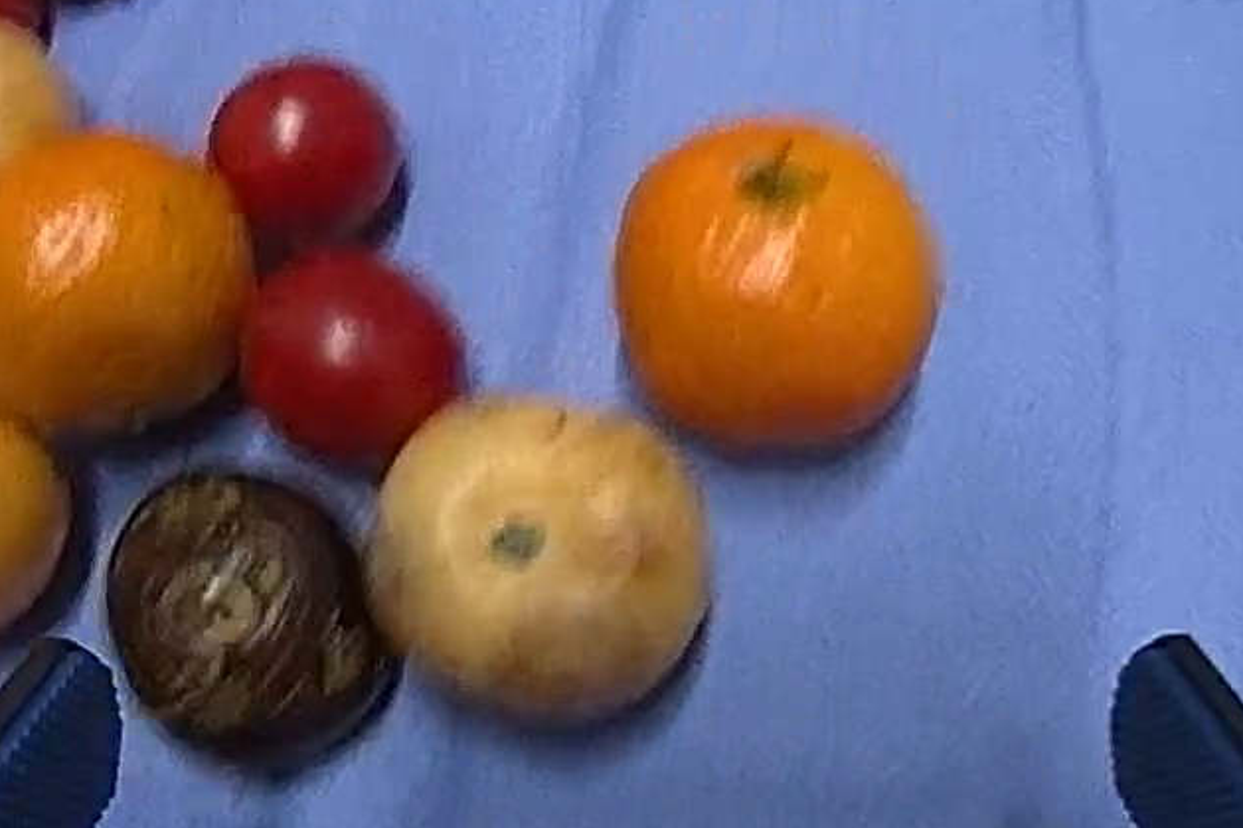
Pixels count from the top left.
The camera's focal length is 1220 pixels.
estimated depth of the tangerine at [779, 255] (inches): 5.9
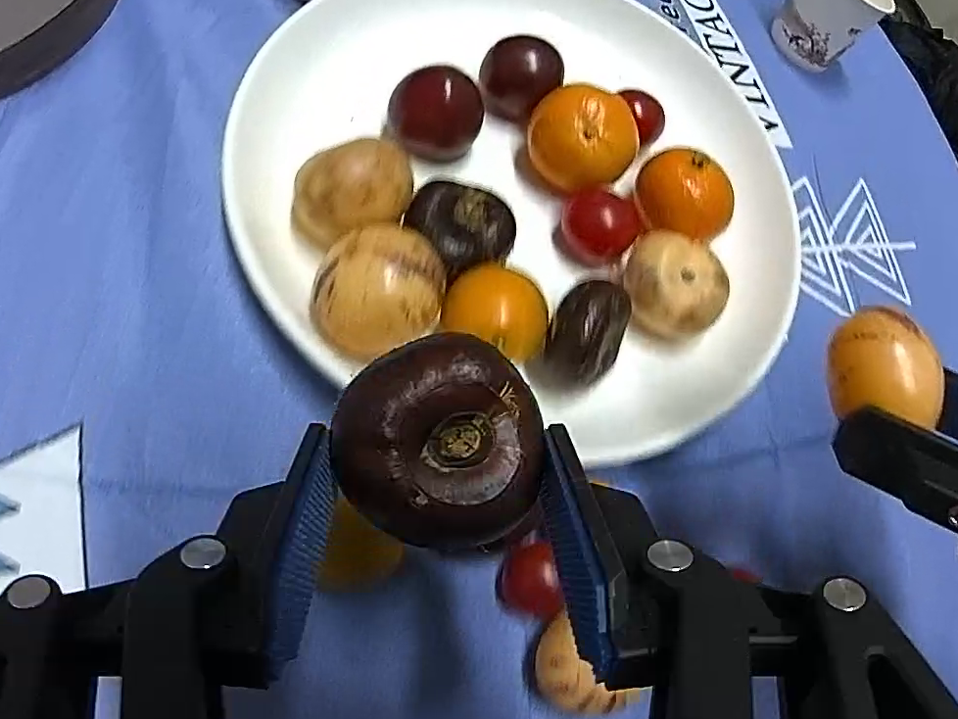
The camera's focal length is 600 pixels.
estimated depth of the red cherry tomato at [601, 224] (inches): 9.1
